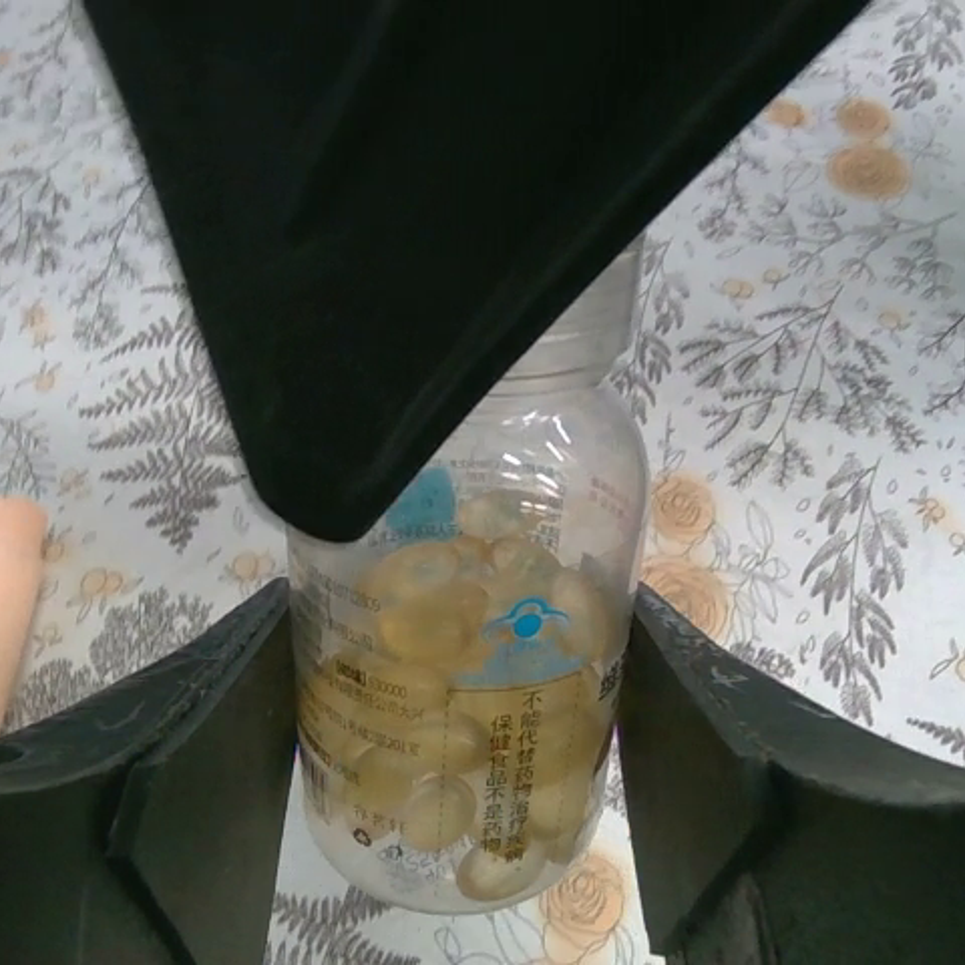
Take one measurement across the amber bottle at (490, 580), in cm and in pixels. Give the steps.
True size ~ 4.7 cm
Edge pixels: (292, 589), (638, 574)
Size in the image = sqrt((638 - 292)**2 + (589 - 574)**2) = 346 px
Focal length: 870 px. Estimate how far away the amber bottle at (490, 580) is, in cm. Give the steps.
Distance = focal length * true size / size in the image = 870 * 4.7 / 346 = 11.8 cm
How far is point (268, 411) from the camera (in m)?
0.084
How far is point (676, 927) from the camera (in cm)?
9.9
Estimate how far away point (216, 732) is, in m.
0.091
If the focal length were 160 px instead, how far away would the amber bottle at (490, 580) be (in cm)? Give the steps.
Distance = focal length * true size / size in the image = 160 * 4.7 / 346 = 2.2 cm
